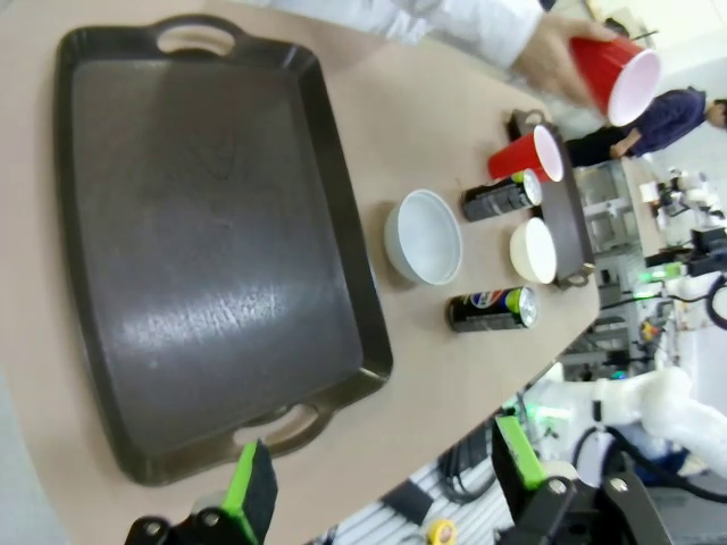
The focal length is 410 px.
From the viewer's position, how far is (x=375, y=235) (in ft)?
1.562

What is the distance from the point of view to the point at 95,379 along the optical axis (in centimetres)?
26.5

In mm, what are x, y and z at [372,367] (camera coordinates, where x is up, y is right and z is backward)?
(-94, 19, -444)

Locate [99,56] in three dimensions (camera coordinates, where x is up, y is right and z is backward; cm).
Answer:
(20.8, -23.5, -28.8)

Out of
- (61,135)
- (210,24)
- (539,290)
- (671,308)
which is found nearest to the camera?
(61,135)

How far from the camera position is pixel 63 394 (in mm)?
248

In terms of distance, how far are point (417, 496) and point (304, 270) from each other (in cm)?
44.7

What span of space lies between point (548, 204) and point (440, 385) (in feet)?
1.597

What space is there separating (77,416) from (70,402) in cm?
1.2

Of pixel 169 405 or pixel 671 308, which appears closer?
pixel 169 405

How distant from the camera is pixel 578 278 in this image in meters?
0.822

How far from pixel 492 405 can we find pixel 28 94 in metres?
0.689

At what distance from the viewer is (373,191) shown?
19.12 inches

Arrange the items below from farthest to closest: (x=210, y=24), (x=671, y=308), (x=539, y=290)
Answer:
1. (x=671, y=308)
2. (x=539, y=290)
3. (x=210, y=24)

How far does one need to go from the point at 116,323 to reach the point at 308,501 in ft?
0.848

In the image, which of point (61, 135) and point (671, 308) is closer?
point (61, 135)

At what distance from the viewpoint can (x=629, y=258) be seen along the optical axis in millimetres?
2214

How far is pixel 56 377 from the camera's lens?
24.7 cm

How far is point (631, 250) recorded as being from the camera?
220.8cm

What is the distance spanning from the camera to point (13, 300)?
0.753 feet

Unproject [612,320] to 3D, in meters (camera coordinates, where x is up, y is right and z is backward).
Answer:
(-0.262, 1.716, -2.366)

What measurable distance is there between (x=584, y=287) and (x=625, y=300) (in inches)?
70.47

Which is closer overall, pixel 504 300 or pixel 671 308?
pixel 504 300
